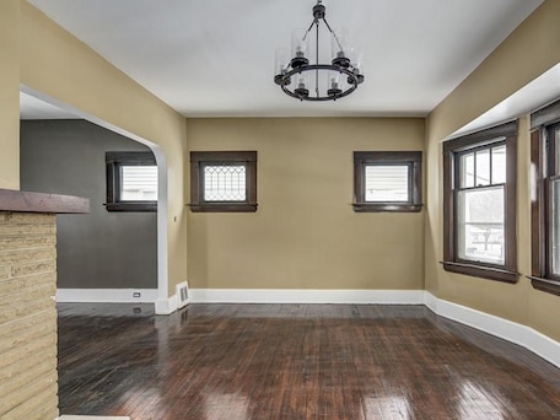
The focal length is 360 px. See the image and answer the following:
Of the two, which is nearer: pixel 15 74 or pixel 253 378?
pixel 15 74

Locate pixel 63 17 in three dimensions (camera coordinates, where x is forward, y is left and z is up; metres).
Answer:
(3.00, 1.63, 1.46)

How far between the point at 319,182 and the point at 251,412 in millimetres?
3616

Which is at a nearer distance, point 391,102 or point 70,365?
point 70,365

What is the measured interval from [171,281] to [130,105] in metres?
2.34

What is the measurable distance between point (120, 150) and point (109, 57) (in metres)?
2.36

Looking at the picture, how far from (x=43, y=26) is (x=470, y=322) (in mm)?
4951

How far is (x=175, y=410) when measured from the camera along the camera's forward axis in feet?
8.14

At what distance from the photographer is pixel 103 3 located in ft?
9.13

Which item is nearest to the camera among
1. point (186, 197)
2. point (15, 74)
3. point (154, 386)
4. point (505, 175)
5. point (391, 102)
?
point (15, 74)

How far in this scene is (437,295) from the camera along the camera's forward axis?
15.5 ft

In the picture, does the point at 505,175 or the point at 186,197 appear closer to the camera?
the point at 505,175

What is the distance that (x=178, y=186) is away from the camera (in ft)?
18.0

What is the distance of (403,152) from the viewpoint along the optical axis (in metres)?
5.33

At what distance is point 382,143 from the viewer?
17.6 feet

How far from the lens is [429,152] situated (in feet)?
16.8

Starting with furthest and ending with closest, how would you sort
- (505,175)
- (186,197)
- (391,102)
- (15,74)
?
(186,197) > (391,102) > (505,175) > (15,74)

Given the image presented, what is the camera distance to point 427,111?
199 inches

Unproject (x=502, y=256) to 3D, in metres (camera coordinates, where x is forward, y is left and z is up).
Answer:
(3.76, -2.45, -0.51)

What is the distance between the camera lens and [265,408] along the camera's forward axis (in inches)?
96.1

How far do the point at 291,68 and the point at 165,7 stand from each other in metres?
1.11

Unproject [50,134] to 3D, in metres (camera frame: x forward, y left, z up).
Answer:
(5.99, 3.47, 1.14)

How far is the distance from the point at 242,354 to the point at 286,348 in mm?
437
